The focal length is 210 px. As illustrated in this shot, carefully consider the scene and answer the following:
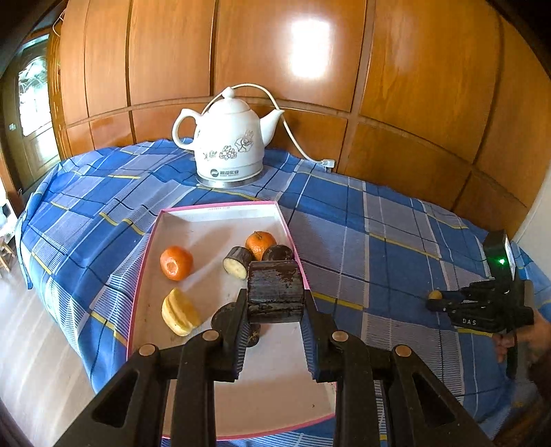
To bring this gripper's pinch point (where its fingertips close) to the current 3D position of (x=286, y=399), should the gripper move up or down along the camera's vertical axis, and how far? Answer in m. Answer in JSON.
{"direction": "down", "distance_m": 0.114}

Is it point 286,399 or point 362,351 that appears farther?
point 286,399

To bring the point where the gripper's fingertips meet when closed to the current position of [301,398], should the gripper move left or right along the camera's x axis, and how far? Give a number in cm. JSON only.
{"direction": "right", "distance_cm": 2.6}

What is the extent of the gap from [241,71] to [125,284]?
54.1 centimetres

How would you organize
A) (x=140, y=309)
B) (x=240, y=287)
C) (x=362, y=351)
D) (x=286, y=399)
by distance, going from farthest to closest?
(x=240, y=287)
(x=140, y=309)
(x=286, y=399)
(x=362, y=351)

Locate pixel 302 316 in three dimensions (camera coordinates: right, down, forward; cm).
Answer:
(1.4, 3.9, 10.2)

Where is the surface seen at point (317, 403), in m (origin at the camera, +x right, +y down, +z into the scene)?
(0.041, 0.155, 0.153)

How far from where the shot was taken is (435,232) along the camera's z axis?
380 mm

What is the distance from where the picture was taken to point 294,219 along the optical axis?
35.1cm

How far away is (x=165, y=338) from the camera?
7.32 inches

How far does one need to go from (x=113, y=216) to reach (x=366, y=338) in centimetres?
45.3

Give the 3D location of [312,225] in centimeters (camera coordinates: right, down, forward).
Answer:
(6.4, -2.5, 34.5)

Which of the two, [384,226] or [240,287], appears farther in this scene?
[384,226]

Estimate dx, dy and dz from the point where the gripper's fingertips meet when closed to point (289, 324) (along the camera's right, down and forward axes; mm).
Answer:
(17, 56, 84)

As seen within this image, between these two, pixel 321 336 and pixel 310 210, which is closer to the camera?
pixel 321 336

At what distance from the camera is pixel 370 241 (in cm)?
33.6

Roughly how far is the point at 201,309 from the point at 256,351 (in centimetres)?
7.7

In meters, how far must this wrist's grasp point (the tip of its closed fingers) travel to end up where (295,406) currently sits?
0.123

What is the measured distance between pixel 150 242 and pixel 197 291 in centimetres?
9.6

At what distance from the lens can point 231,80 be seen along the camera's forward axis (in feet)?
1.433

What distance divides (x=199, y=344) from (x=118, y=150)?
83.9cm

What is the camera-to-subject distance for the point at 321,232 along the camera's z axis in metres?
0.333

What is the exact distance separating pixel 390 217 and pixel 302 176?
0.214m

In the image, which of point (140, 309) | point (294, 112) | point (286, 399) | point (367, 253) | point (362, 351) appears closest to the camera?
point (362, 351)

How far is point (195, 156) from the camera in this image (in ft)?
1.294

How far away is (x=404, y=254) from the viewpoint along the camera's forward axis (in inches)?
12.68

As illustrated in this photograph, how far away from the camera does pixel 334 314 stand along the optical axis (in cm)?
23.2
